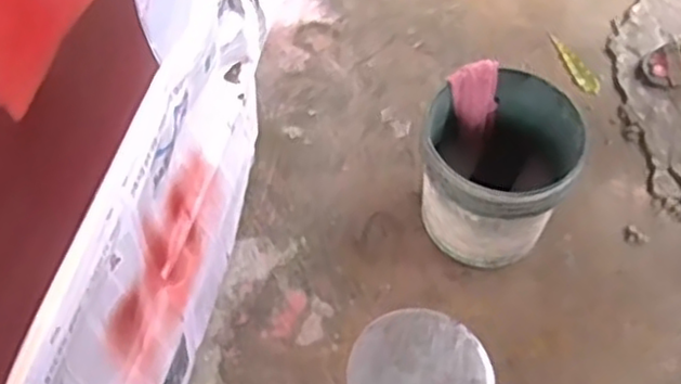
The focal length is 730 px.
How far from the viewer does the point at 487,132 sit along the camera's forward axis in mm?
1632

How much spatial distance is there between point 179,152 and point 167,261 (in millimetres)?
181

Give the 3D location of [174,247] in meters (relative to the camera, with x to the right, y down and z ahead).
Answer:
(-0.278, 0.092, 1.220)

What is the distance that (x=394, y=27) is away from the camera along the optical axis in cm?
208.9

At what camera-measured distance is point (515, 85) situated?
1536 mm

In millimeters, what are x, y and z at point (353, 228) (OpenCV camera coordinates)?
(27, 79, 1674)

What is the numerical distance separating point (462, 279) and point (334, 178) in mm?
381

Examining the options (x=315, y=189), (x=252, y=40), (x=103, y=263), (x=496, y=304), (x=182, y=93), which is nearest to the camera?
(x=103, y=263)

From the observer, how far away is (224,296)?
5.282 feet

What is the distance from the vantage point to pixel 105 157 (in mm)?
952

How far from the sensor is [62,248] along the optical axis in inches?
34.76

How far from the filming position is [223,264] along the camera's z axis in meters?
1.43

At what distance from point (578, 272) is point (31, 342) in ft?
3.84

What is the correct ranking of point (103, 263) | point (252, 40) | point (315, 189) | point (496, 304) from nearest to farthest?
point (103, 263), point (252, 40), point (496, 304), point (315, 189)

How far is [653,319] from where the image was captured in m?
1.59

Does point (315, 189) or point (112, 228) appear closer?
point (112, 228)

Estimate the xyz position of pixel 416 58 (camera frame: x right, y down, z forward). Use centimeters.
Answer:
(20.1, -36.1, 195.7)

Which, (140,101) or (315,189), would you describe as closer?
(140,101)

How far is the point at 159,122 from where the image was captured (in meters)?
1.10

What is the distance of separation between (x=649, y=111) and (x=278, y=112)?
3.036ft

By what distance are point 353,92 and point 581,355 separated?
0.82 m

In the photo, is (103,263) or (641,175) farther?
(641,175)

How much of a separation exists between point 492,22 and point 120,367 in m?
1.37
